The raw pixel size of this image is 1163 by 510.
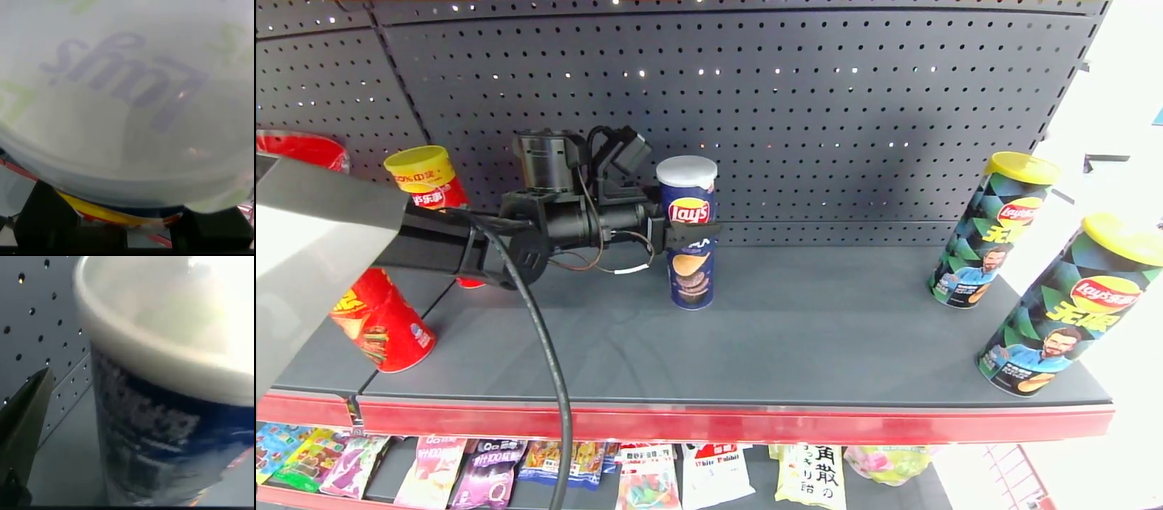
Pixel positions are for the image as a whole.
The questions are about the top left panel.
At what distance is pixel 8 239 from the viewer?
30.0cm

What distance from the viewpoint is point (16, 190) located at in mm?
1097

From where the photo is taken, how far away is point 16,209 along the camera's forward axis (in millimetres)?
1071

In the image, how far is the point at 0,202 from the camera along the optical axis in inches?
42.29
